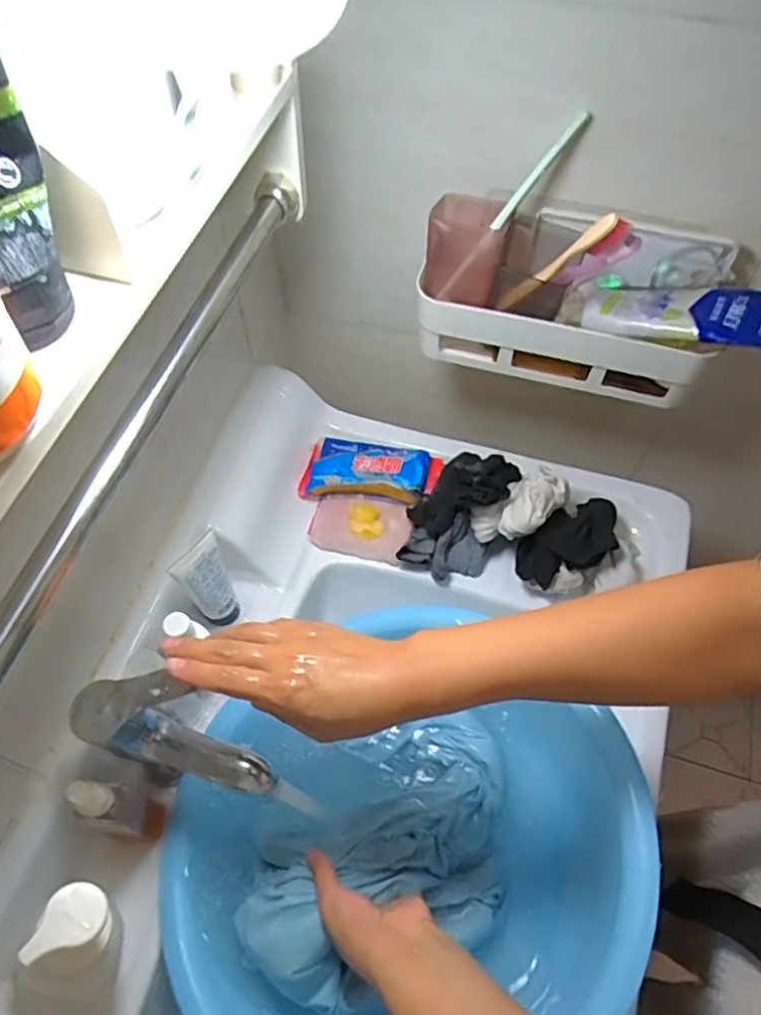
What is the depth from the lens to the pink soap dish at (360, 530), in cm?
69.2
